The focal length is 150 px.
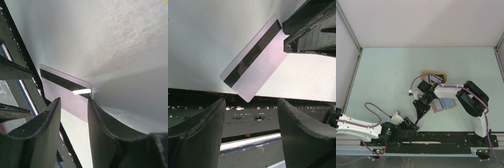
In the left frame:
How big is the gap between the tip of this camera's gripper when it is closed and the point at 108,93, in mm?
36

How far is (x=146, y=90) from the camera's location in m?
0.108

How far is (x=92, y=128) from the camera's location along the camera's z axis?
4.32 inches

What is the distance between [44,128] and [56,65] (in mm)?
103

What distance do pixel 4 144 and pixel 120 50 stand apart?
9.3 centimetres

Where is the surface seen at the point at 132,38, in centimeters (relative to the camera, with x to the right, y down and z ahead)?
(3.1, -2.9, 9.9)

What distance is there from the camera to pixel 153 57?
9.6 cm

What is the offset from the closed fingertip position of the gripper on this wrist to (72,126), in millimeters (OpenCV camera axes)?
(-5, 40, 52)

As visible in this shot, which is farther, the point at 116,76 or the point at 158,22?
the point at 116,76

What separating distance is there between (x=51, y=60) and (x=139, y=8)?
10.8cm

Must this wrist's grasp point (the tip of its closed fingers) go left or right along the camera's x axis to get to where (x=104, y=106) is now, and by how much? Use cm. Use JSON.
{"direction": "right", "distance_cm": 2.9}

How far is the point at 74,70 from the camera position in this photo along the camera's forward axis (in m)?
0.150

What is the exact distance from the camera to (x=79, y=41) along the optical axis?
129 millimetres

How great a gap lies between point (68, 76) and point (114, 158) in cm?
11.4

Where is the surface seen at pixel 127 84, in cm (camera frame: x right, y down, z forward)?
(3.3, 0.0, 11.6)

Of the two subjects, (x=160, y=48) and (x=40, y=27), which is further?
(x=40, y=27)

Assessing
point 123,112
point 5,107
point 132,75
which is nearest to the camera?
point 132,75

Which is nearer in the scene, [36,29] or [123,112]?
[123,112]

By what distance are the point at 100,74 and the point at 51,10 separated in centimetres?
7.5

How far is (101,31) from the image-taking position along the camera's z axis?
0.367 feet

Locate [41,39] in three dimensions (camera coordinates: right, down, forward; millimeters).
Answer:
(-48, -50, 166)

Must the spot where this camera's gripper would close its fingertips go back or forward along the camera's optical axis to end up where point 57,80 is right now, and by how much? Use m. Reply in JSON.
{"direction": "forward", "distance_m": 0.028}

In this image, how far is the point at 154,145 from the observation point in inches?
1.28

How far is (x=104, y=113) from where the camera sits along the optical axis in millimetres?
103

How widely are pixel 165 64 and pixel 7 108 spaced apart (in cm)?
15.1

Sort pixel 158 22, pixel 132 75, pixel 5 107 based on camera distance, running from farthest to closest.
pixel 5 107, pixel 132 75, pixel 158 22

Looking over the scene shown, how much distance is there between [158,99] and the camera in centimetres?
10.5
